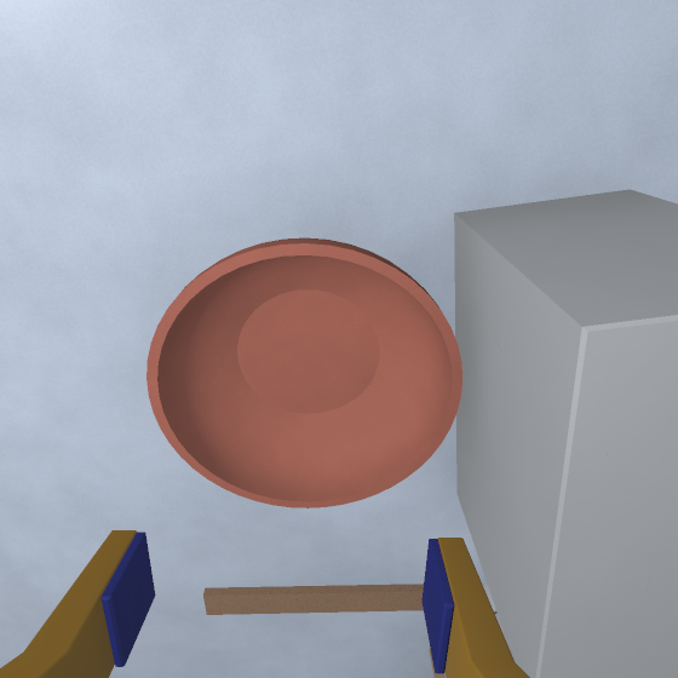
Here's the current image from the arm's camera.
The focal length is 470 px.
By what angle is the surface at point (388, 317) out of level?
about 30°
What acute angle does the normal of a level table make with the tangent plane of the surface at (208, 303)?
about 44°
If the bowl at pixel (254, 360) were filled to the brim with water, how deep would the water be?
about 0.030 m
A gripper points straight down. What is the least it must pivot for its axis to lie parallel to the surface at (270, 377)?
about 90°
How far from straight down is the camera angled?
about 28°
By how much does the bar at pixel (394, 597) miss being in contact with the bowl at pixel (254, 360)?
about 0.103 m
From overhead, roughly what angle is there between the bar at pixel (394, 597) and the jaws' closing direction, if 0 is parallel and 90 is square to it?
about 0°
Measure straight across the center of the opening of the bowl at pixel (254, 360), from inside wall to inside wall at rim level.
about 0.107 m
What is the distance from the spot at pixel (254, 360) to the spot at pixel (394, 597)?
about 0.176 m
